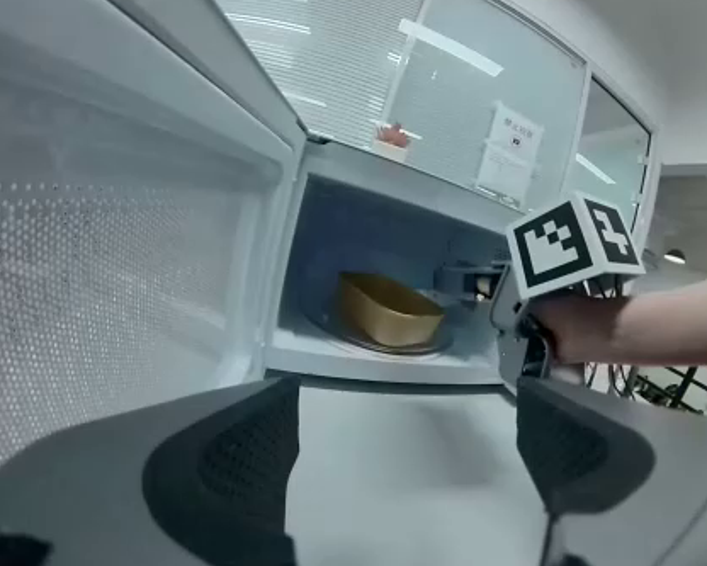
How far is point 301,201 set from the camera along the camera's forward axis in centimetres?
23.0

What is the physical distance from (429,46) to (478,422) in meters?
1.469

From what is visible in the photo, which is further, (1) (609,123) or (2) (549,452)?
(1) (609,123)

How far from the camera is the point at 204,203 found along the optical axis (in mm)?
119

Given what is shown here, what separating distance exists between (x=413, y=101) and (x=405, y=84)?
0.092 meters

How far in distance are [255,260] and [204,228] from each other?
0.068 m

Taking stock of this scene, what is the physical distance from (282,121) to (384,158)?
111mm

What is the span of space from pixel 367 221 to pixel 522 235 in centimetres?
36.5

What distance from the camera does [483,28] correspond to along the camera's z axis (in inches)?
33.67

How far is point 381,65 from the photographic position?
3.078ft

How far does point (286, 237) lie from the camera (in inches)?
9.23

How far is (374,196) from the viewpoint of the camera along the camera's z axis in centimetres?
24.1

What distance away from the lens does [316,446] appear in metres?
0.215

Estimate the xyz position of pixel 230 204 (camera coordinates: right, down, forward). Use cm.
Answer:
(-7.3, -4.4, 14.4)

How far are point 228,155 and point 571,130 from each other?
180.5cm

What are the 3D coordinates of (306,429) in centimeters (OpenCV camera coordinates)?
(-4.8, 13.8, 23.2)

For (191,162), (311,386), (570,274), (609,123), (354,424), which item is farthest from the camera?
(609,123)

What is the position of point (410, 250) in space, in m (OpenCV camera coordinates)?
(0.120, -0.069, 0.532)

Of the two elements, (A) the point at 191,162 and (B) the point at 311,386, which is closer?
(A) the point at 191,162

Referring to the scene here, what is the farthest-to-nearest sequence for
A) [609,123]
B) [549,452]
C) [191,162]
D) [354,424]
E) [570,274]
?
[609,123] > [354,424] > [570,274] > [191,162] > [549,452]

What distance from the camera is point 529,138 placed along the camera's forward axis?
1.033 meters

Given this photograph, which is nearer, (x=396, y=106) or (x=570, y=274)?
(x=570, y=274)

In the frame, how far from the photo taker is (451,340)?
36.3 cm
